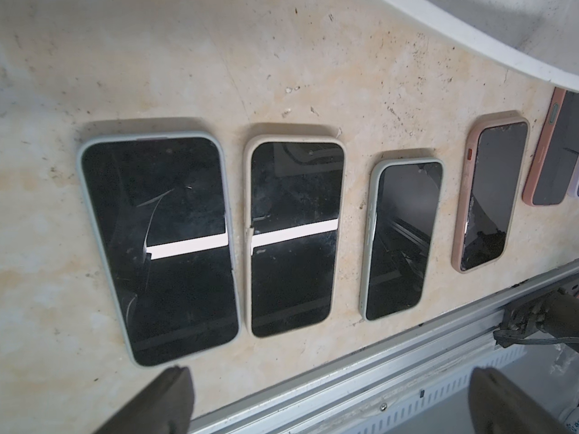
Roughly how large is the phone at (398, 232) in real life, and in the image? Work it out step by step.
Physical span ≈ 14.6 cm
Endpoints: (387, 315), (409, 158)
Apparent span = √((409 - 387)² + (315 - 158)²) = 159 px
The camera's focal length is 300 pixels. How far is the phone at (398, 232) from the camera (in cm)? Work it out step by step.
Depth = focal length · physical span / apparent span = 300 · 14.6 / 159 = 27.5 cm
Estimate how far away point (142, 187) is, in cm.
17.4
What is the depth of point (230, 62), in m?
0.18
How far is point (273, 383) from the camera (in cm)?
27.6
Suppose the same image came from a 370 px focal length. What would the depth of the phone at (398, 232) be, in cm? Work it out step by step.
Depth = focal length · physical span / apparent span = 370 · 14.6 / 159 = 34.0 cm
